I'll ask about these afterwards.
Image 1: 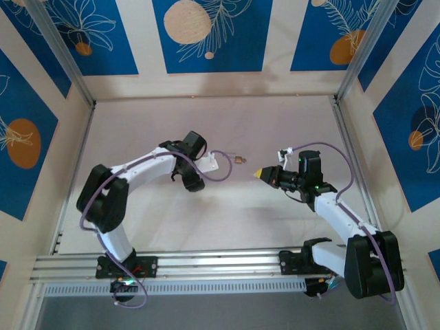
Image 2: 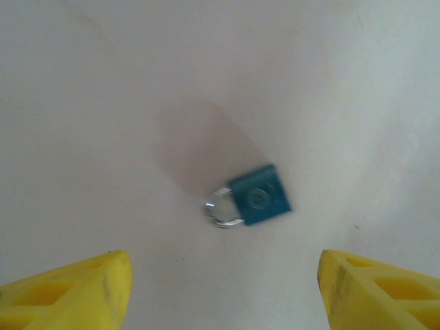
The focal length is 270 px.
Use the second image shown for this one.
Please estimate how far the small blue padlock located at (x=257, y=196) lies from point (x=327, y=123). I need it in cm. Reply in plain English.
The distance is about 4.7 centimetres.

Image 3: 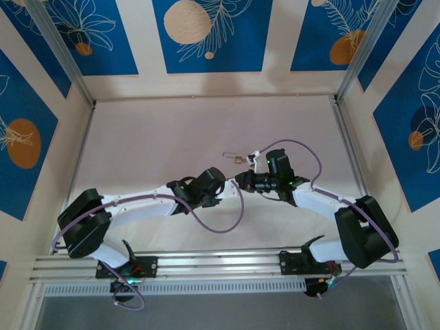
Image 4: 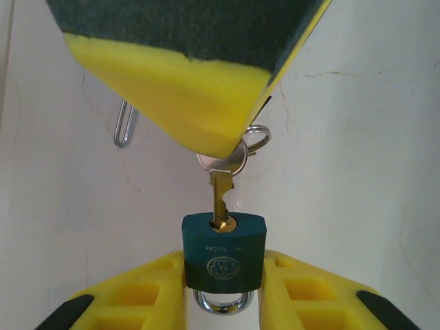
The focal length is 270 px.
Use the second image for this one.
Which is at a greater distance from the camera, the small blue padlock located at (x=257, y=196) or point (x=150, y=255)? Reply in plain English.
It's point (x=150, y=255).

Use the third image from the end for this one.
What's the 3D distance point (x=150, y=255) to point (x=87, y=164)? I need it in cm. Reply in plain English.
Somewhere around 6.2 centimetres.

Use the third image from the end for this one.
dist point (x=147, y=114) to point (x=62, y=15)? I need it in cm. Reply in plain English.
That's roughly 6.4 centimetres.

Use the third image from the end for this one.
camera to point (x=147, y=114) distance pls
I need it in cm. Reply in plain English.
Close to 13.8 centimetres.

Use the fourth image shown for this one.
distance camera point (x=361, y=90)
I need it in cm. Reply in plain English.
Around 15.4 centimetres.

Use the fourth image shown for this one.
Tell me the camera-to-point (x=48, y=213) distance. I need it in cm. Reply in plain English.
Approximately 34.6 centimetres.

